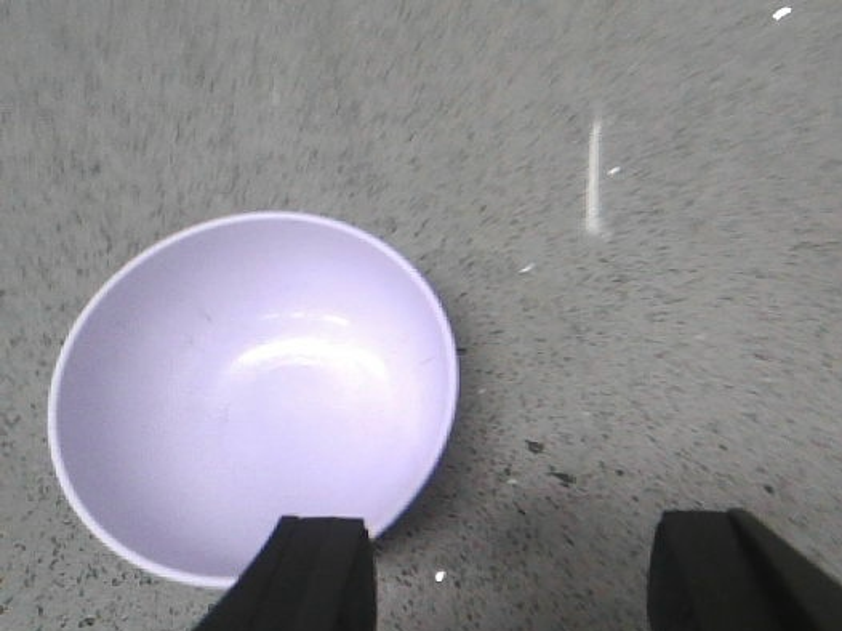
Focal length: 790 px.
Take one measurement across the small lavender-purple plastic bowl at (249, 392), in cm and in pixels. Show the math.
Actual size ~ 13.2 cm
Edge pixels: (53, 459), (449, 325)
Size in the image = sqrt((449 - 53)**2 + (459 - 325)**2) = 418 px
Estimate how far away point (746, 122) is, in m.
0.394
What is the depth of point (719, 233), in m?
0.367
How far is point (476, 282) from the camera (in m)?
0.351
